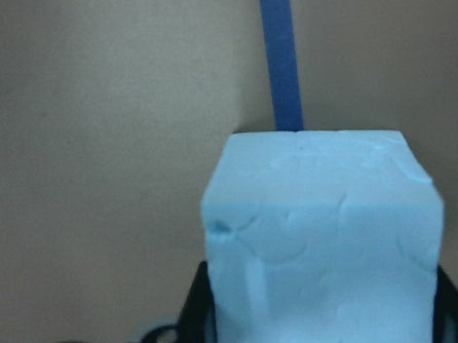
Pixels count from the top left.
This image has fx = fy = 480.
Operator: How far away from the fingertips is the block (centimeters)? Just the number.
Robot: 5.3
